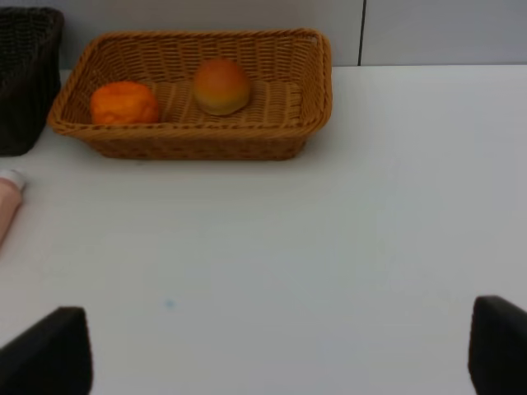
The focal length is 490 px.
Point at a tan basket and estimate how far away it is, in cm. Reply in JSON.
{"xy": [286, 63], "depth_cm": 61.9}
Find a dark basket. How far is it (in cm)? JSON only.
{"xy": [30, 30], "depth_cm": 61.6}
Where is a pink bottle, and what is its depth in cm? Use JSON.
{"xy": [11, 180], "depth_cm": 50.7}
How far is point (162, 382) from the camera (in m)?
0.38
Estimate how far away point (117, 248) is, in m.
0.47
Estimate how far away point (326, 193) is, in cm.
50.5
